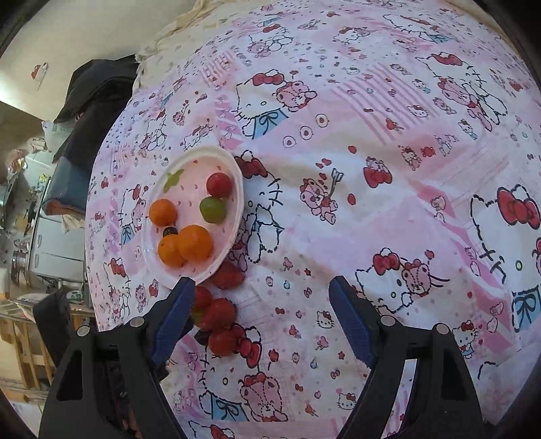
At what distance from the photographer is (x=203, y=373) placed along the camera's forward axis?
201 millimetres

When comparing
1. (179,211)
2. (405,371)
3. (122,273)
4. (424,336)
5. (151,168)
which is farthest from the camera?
(151,168)

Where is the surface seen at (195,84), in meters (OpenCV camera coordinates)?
(-0.149, -0.310, 0.370)

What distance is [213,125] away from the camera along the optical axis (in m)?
0.298

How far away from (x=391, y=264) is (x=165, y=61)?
108.5 cm

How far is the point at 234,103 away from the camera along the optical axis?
284 mm

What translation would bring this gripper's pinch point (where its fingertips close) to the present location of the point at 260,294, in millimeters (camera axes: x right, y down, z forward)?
(-3, 34, 74)

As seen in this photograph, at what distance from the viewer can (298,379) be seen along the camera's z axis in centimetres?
14.9

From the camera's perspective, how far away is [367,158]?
0.560 feet

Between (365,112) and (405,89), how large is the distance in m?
0.062

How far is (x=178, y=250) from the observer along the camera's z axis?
0.248 metres

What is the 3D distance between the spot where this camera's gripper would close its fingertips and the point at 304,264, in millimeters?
60

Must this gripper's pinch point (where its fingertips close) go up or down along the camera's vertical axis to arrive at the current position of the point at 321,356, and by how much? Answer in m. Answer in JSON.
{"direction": "down", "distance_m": 0.079}

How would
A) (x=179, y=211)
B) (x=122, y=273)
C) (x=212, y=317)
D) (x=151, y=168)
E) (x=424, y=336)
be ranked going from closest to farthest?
(x=424, y=336)
(x=212, y=317)
(x=179, y=211)
(x=122, y=273)
(x=151, y=168)

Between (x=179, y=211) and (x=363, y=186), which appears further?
(x=179, y=211)

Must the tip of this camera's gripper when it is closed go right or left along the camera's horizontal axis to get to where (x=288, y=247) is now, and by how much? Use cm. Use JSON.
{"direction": "right", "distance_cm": 2.3}

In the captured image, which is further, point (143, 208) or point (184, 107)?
point (184, 107)

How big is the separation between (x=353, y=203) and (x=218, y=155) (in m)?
0.178

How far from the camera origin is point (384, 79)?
16.2 centimetres

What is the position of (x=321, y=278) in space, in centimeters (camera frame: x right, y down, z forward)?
(5.0, 4.6, 16.8)

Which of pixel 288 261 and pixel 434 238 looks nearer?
pixel 434 238

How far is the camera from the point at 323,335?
0.521ft

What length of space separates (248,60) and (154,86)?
52.4 cm

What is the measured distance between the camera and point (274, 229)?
207 mm

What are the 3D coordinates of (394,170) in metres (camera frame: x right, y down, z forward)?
(0.120, -0.049, 0.157)

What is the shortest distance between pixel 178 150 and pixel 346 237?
310 mm

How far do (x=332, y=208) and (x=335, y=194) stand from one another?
0.014 metres
